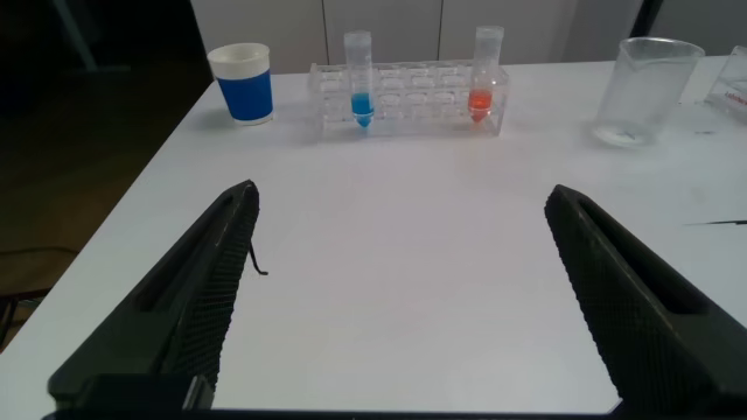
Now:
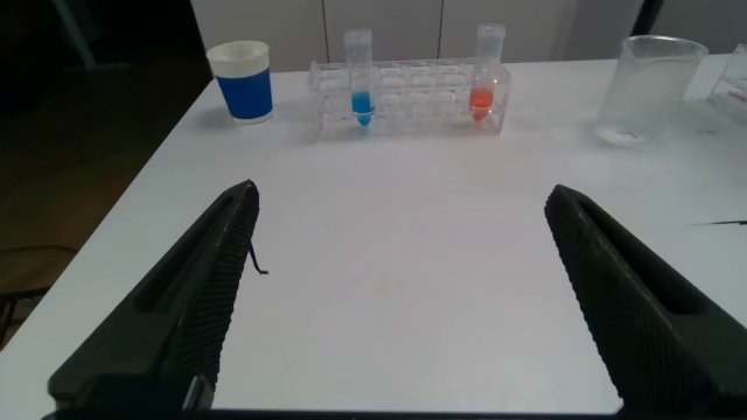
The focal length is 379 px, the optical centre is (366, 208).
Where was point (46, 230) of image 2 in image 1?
[46, 232]
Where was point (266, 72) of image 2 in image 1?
[267, 74]
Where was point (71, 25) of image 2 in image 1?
[72, 27]
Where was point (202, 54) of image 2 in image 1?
[203, 56]
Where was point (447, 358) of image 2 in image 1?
[446, 358]
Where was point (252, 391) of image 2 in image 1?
[253, 390]
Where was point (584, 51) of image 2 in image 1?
[583, 53]
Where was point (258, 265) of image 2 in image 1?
[258, 266]
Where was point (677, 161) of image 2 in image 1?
[675, 162]
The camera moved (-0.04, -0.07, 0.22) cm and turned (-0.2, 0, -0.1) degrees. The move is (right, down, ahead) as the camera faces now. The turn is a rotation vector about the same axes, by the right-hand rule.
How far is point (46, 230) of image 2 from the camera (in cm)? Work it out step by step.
Match in image 1: (46, 232)
Lens distortion: small
Without the rotation = (46, 232) rotated by (0.2, 0, 0.1) degrees = (46, 230)
Disparity in x = 46 − 46 = 0 px, too small to triangulate
Estimated depth ≈ 151.0 cm
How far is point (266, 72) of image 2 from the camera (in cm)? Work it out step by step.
Match in image 1: (267, 74)
Lens distortion: small
Without the rotation = (267, 74) rotated by (0.2, 0, 0.1) degrees = (267, 72)
Disparity in x = 267 − 266 = 1 px, too small to triangulate
Estimated depth ≈ 49.1 cm
